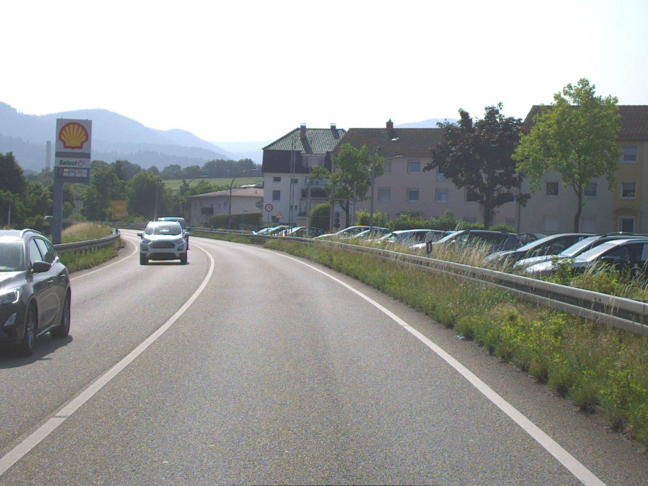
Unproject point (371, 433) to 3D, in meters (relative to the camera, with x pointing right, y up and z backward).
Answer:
(0.36, -1.42, -10.39)

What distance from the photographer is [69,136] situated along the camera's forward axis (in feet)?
247

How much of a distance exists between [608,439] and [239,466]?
2886 millimetres

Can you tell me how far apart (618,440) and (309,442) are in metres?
2.24

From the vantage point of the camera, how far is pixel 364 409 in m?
11.7

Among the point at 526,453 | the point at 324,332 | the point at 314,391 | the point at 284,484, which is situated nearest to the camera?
the point at 284,484

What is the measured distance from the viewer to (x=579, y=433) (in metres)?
10.4

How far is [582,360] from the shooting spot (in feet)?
41.7

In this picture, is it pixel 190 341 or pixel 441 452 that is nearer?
pixel 441 452

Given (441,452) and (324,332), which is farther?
(324,332)

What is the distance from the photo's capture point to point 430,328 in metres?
20.7

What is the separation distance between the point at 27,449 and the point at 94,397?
113 inches

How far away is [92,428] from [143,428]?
16.9 inches

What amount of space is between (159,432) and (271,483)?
2.26m

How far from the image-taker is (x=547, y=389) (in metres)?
13.2

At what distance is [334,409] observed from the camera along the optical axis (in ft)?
38.3

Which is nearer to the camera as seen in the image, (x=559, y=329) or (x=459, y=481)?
(x=459, y=481)

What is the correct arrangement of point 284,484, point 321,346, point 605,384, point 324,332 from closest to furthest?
point 284,484
point 605,384
point 321,346
point 324,332

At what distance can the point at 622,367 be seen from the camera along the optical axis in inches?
448

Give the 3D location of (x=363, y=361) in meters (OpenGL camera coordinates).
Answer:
(0.46, -1.34, -15.81)

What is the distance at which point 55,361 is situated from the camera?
624 inches

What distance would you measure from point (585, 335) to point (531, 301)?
422cm

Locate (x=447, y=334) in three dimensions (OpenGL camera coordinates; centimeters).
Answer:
(174, -129, -1962)
